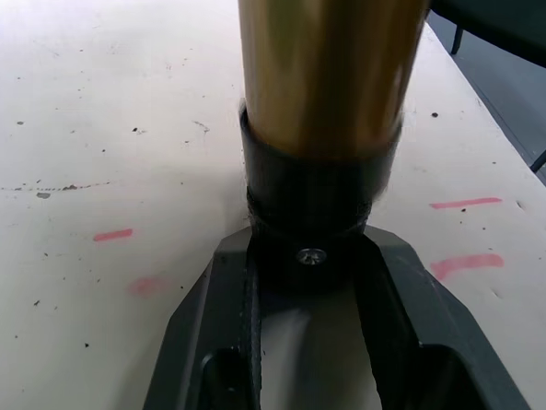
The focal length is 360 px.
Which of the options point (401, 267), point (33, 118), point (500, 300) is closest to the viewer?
point (401, 267)

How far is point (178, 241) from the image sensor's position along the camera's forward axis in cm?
10.0

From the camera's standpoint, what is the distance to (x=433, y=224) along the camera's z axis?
104mm

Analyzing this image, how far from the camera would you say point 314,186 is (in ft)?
0.211

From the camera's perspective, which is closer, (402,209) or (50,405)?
(50,405)

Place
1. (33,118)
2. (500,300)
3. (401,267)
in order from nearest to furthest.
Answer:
(401,267), (500,300), (33,118)

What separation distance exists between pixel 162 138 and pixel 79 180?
3.0cm

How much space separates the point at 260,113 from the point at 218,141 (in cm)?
6.6

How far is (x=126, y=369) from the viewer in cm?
8.1

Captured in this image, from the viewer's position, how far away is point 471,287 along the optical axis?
9.3 centimetres

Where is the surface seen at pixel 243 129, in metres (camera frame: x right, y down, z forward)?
(-0.005, -0.014, 0.064)

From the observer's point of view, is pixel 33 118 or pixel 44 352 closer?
pixel 44 352

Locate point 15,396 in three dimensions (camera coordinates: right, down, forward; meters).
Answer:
(-0.056, 0.041, 0.077)

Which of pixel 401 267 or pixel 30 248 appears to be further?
pixel 30 248

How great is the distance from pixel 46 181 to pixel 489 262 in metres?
0.134

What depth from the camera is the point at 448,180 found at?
11.4 cm

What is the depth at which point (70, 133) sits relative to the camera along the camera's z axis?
12.5cm

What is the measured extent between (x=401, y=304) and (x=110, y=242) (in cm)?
7.8

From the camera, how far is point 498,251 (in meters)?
0.100

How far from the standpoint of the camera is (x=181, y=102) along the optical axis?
0.134 meters

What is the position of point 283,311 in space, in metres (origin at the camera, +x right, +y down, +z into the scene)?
(0.002, 0.026, 0.089)

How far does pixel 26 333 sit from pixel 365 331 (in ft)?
0.262

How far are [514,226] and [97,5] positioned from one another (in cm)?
19.8
